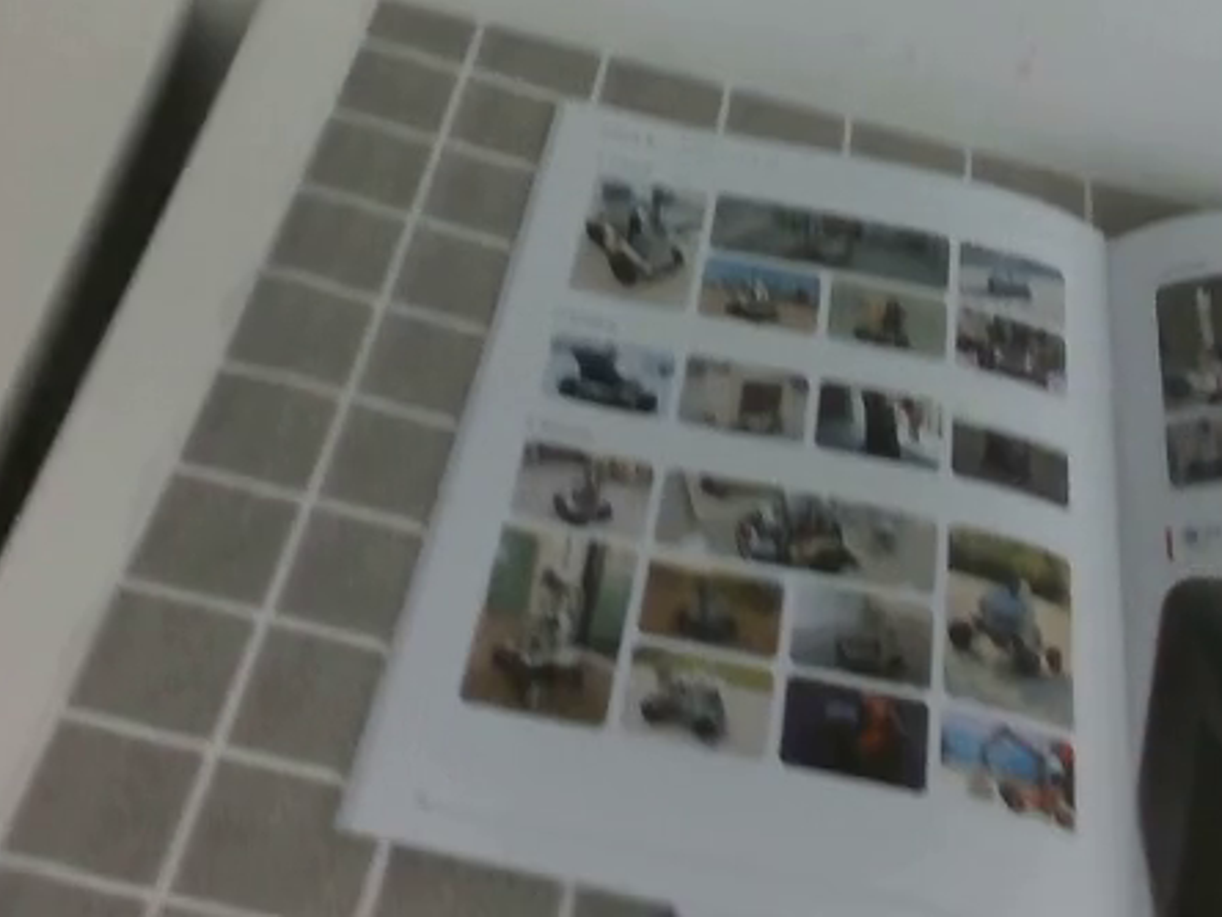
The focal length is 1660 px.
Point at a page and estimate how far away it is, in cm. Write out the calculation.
Location: (760, 634)
Edge pixels: (455, 454), (1119, 625)
Span in pixels = sqrt((1119 - 455)^2 + (625 - 454)^2) = 686 px
True span: about 22.2 cm
Distance = focal length * true span / span in pixels = 1660 * 22.2 / 686 = 53.7 cm
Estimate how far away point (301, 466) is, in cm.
52.4
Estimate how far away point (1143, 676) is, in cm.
53.0
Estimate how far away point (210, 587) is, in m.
0.488
